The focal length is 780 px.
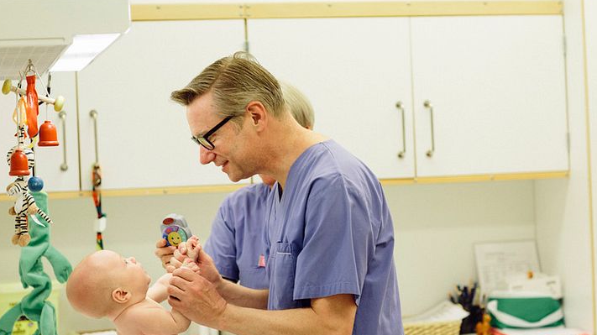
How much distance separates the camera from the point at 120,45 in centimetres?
279

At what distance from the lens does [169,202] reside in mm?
3134

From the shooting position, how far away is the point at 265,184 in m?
2.14

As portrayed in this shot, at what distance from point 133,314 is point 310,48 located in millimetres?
1507

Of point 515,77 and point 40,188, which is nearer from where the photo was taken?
point 40,188

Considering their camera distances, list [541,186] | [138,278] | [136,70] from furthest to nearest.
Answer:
1. [541,186]
2. [136,70]
3. [138,278]

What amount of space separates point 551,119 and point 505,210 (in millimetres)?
511

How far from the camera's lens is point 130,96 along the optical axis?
279 cm

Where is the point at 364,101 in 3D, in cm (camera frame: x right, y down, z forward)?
(25, -25, 295)

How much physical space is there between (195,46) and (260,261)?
1.11m

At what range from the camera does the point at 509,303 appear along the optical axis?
3.17 metres

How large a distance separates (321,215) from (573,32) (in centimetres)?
198

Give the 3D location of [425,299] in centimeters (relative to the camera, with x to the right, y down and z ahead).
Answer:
(54, 57, 336)

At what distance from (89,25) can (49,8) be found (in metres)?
0.06

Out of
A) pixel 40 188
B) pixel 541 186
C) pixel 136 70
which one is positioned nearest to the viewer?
pixel 40 188

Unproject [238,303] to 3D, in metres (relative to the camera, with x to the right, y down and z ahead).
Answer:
(-0.14, 0.31, 1.81)

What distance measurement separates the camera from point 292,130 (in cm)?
163

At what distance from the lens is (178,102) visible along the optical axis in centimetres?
163

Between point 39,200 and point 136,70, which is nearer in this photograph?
point 39,200

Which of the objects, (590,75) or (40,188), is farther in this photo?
(590,75)

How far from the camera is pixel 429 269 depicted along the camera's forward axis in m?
3.37

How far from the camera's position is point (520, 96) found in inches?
122

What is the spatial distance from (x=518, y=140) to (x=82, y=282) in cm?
199
